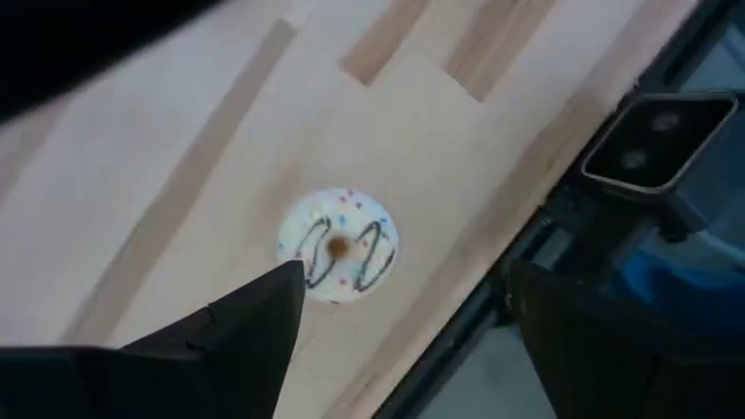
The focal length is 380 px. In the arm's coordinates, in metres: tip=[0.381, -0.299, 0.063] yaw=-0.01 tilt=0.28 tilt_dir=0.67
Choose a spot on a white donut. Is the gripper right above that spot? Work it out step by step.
White donut: at (338, 214)
Going straight down, the gripper lands at: (368, 232)
Offset right in the image ≈ -0.014 m
Offset up in the image ≈ 0.008 m
Image right, in the arm's axes = (cos(yaw), sin(yaw)) = (cos(-0.01), sin(-0.01)) = (1.000, -0.010)
Image up, in the arm's axes = (-sin(yaw), cos(yaw)) = (0.010, 1.000)
Move = offset right · image right + offset up · image up = -0.014 · (1.000, -0.010) + 0.008 · (0.010, 1.000) = (-0.014, 0.008) m
Target = tip + move = (0.381, -0.299) + (-0.014, 0.008) = (0.367, -0.291) m
Distance to move = √((-0.014)² + 0.008²) = 0.016 m
Lined up (within 0.02 m)? 0.016 < 0.02, so yes
